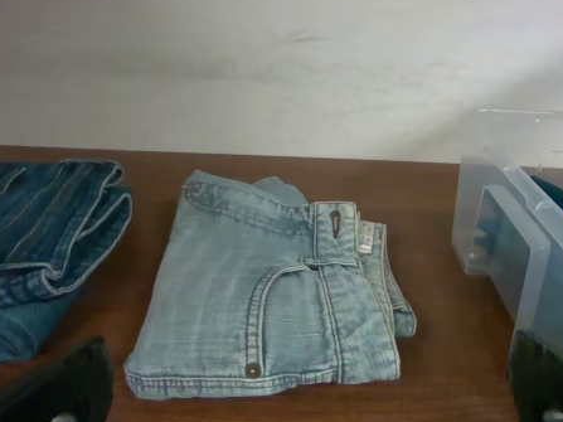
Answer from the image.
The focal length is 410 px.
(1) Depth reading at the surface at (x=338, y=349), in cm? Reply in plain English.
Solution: The surface at (x=338, y=349) appears at a camera distance of 25.8 centimetres.
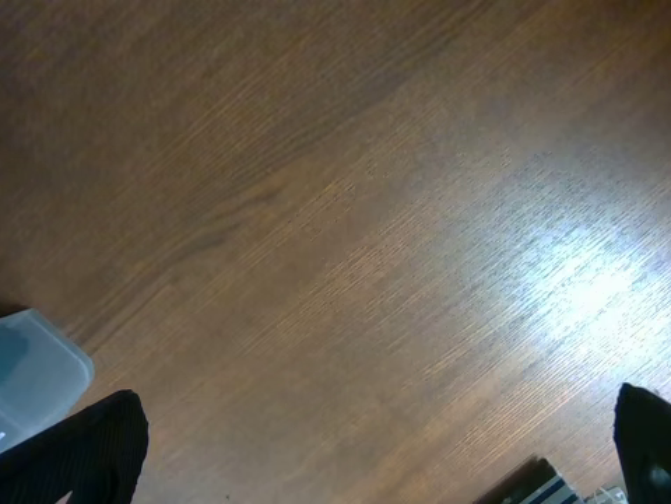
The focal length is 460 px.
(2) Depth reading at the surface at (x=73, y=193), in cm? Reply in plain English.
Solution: The surface at (x=73, y=193) appears at a camera distance of 32.9 centimetres.
